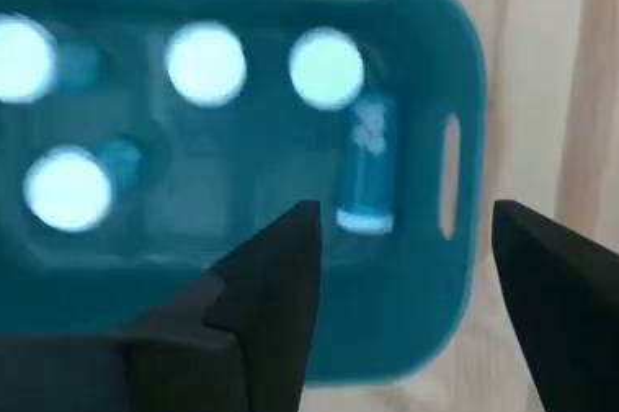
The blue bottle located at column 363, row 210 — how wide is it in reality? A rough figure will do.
The breadth of the blue bottle located at column 363, row 210 is about 2cm.
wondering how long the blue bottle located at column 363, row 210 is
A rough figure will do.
Judging from the image, the blue bottle located at column 363, row 210 is about 6cm long.
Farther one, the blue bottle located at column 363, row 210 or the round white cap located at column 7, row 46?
As for the blue bottle located at column 363, row 210 and the round white cap located at column 7, row 46, the farther away is the blue bottle.
